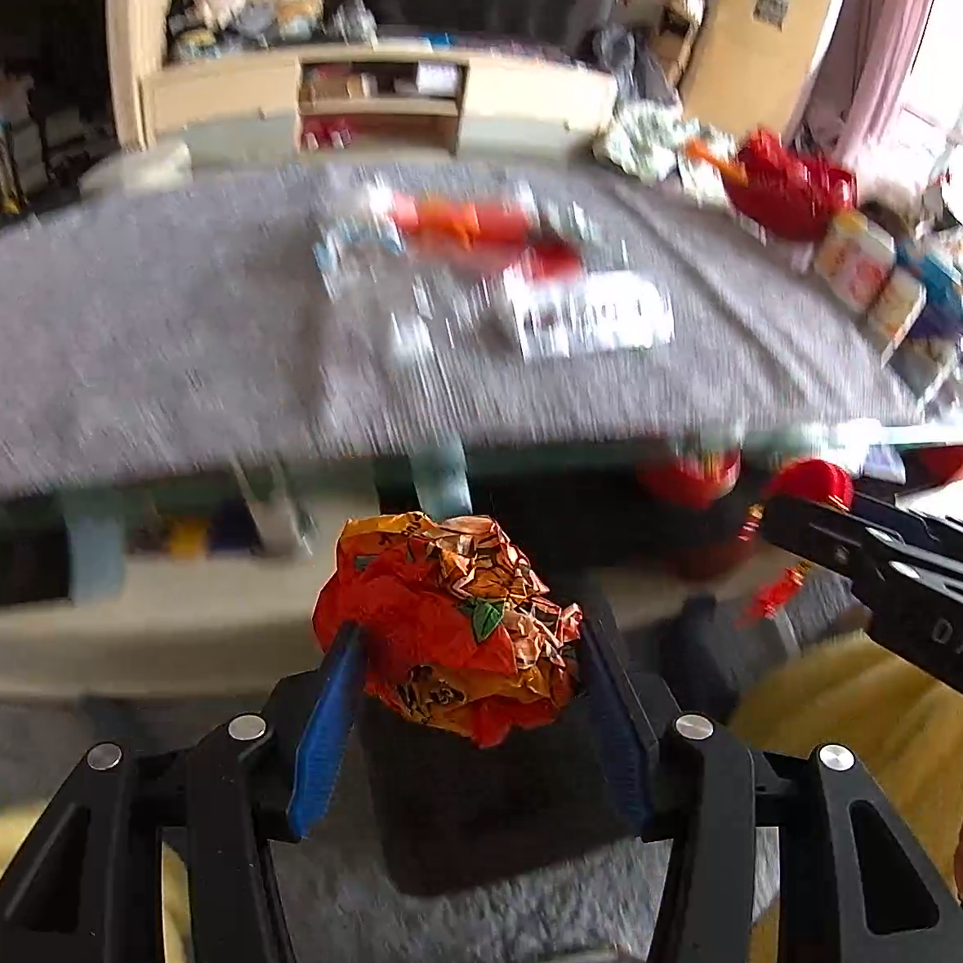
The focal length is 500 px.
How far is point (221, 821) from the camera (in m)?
0.05
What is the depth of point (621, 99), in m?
1.26
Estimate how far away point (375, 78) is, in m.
1.16
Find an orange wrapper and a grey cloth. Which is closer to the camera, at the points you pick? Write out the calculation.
Orange wrapper: at (469, 644), depth: about 10.5 cm
Grey cloth: at (124, 338), depth: about 22.5 cm
Compare the depths: 10.5 < 22.5
Closer to the camera: orange wrapper
